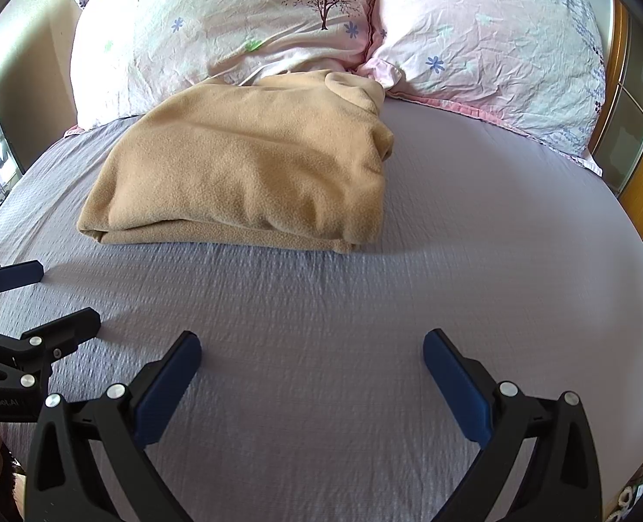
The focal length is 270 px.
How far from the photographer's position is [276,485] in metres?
0.083

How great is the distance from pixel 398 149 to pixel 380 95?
2.14 inches

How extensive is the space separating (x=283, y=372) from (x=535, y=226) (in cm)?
23.5

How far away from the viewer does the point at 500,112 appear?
0.284 metres

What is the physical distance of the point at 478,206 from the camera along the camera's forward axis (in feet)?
0.623

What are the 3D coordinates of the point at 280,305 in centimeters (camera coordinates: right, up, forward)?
(-2.1, -2.3, 13.5)

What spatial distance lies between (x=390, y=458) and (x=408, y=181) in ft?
0.624

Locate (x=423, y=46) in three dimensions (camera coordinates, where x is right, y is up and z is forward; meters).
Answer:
(0.133, 0.270, 0.238)

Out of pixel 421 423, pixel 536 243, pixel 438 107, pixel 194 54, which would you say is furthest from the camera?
pixel 438 107

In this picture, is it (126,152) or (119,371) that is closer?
(119,371)

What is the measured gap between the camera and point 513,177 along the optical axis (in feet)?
0.735

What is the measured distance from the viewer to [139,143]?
5.53 inches

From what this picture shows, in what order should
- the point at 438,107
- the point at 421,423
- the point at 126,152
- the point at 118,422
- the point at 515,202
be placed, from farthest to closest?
the point at 438,107 → the point at 515,202 → the point at 126,152 → the point at 421,423 → the point at 118,422

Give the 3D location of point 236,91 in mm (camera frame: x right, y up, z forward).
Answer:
(-71, 144, 186)

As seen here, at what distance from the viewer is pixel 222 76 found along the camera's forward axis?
272mm

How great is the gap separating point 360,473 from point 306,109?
20.7 centimetres

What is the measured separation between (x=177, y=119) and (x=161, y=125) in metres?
0.018

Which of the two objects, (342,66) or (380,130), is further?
(342,66)

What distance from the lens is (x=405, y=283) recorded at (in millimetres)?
146

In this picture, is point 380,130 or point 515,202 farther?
point 515,202

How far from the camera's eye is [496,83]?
24.2cm

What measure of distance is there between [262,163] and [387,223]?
0.089 metres

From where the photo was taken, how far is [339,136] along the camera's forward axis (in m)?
0.143
